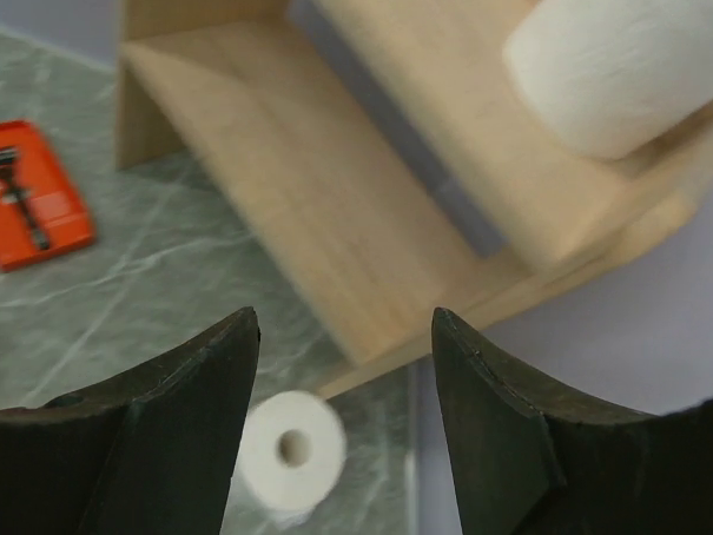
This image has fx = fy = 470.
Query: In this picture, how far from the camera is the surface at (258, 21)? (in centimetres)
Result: around 51.4 cm
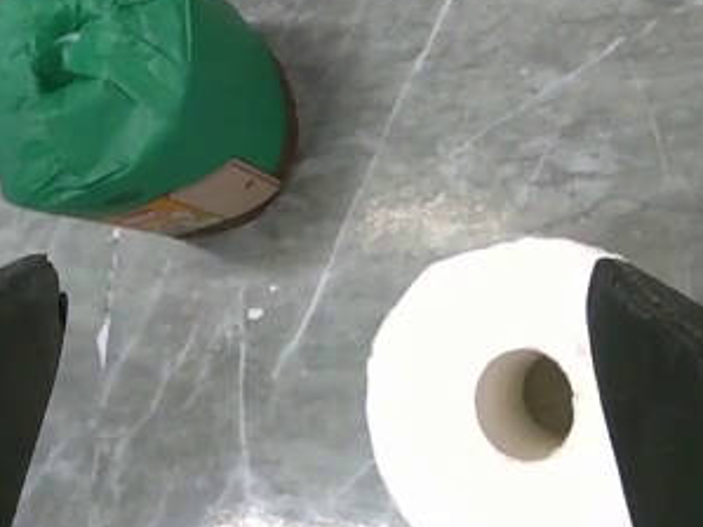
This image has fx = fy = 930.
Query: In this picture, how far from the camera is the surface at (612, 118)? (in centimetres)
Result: around 40.4 cm
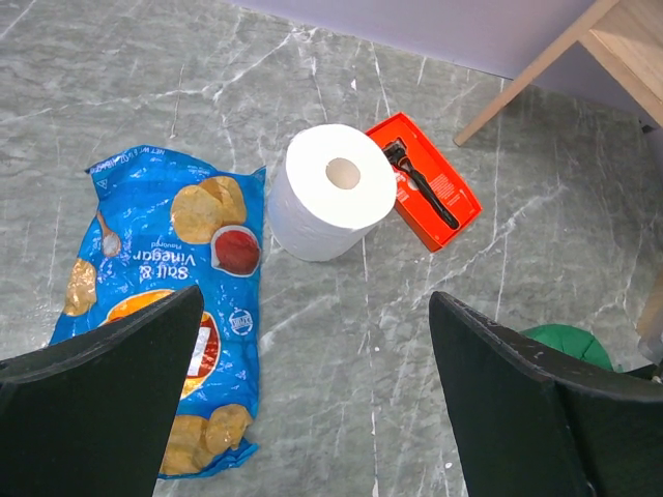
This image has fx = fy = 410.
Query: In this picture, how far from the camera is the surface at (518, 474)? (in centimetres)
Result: around 7.9 cm
